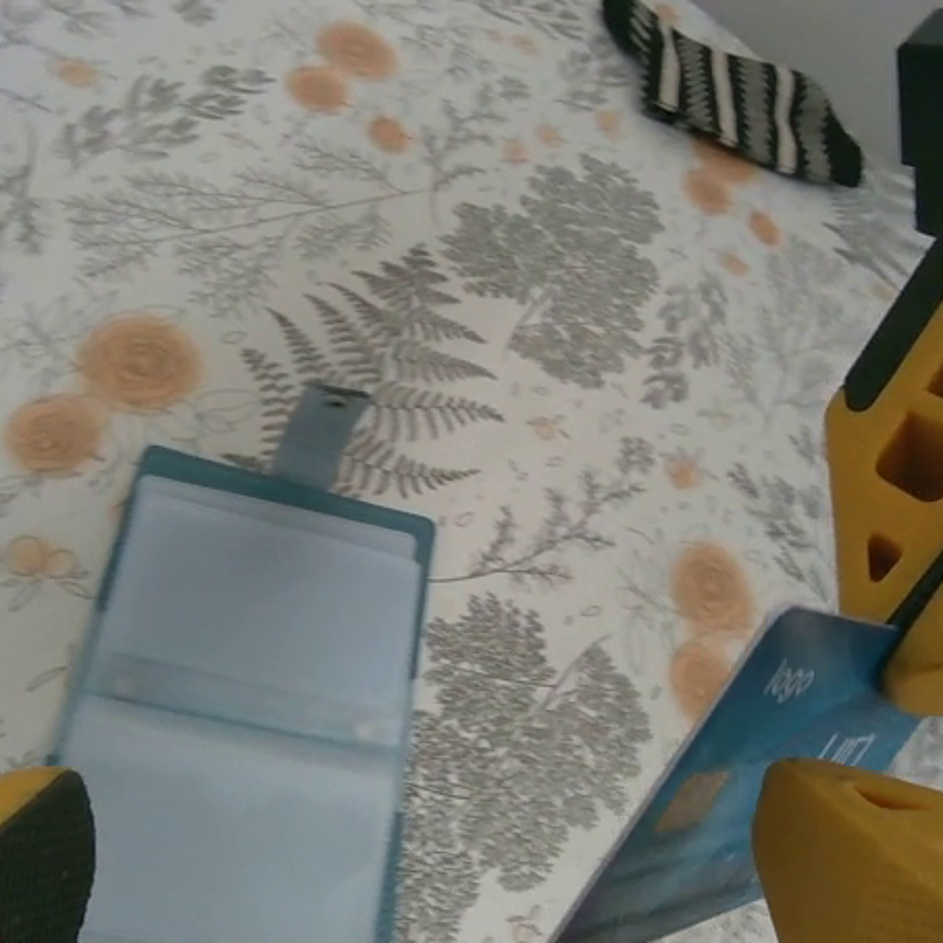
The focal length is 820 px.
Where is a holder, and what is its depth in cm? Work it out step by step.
Location: (246, 727)
Edges: (74, 679), (408, 713)
Apparent size = sqrt((408 - 74)**2 + (713 - 679)**2) = 336 px
Real size ~ 10.1 cm
Depth = focal length * real size / apparent size = 820 * 10.1 / 336 = 24.6 cm
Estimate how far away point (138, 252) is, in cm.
30.7
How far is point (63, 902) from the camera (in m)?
0.089
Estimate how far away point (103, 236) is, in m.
0.305
